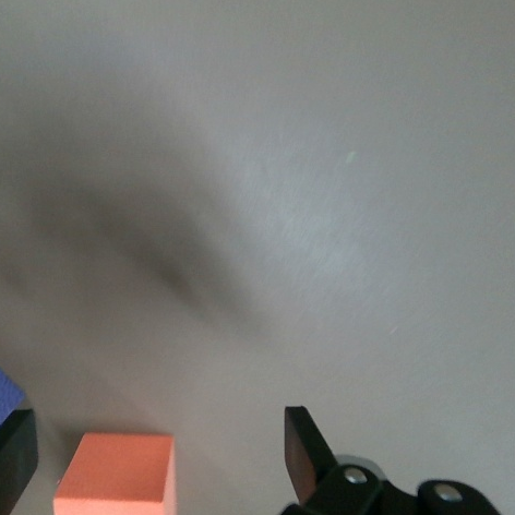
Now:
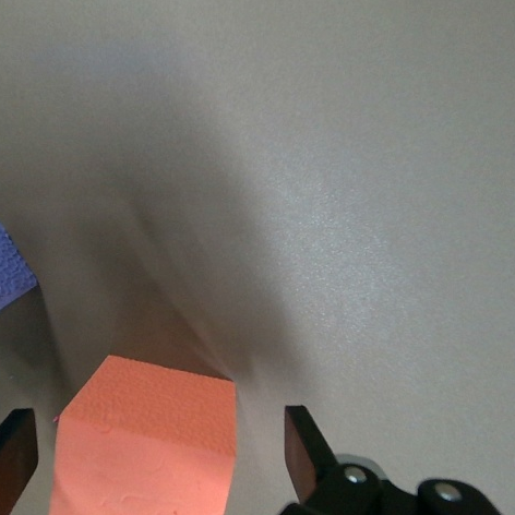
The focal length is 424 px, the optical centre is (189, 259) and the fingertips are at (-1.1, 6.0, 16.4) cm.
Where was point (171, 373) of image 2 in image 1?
[128, 439]
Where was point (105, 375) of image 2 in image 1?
[82, 454]
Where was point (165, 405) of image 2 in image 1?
[122, 470]
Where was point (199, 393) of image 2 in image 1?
[146, 453]
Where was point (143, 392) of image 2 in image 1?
[107, 462]
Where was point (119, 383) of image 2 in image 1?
[92, 458]
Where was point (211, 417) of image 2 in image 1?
[151, 471]
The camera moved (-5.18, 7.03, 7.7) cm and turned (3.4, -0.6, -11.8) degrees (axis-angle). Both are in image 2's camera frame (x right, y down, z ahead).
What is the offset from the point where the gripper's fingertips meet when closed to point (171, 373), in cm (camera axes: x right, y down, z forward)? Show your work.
In image 1: (128, 439)
Lens distortion: small
With the camera's turn undone = (128, 439) rotated by (-3.4, 0.6, 11.8) degrees = (92, 452)
Disparity in x = 92 - 171 = -79 px
Pixels from centre = 92 - 189 = -97 px
Depth = (focal length * move right - pixels from centre * move ahead) / disparity = (424 * (-5.18) - (-97) * 7.7) / (-79) = (-2196.32 - (-746.9)) / (-79) = -1449.42 / (-79) = 18.3 cm
Right of the camera = (x - centre x) * depth / focal length = (171 - 189) * 18.3 / 424 = -0.8 cm
Down from the camera = (y - centre y) * depth / focal length = (373 - 259) * 18.3 / 424 = 4.9 cm
Offset = (right, down, depth) - fingertips = (-0.8, 4.9, 18.3) - (-1.1, 6.0, 16.4) = (0.3, -1.1, 1.9) cm
Between the fingers? no
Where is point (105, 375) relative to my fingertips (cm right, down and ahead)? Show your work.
In image 1: (82, 454)
Lens distortion: small
With the camera's turn undone = (82, 454) rotated by (-3.4, 0.6, 11.8) degrees = (43, 458)
Disparity in y = 458 - 375 = 83 px
Pixels from centre = 458 - 259 = 199 px
Depth = (focal length * move down - pixels from centre * move ahead) / disparity = (424 * 7.03 - 199 * 7.7) / 83 = (2980.72 - 1532.3) / 83 = 1448.42 / 83 = 17.5 cm
Right of the camera = (x - centre x) * depth / focal length = (105 - 189) * 17.5 / 424 = -3.5 cm
Down from the camera = (y - centre y) * depth / focal length = (375 - 259) * 17.5 / 424 = 4.8 cm
Offset = (right, down, depth) - fingertips = (-3.5, 4.8, 17.5) - (-1.1, 6.0, 16.4) = (-2.4, -1.2, 1.1) cm
Between the fingers? maybe
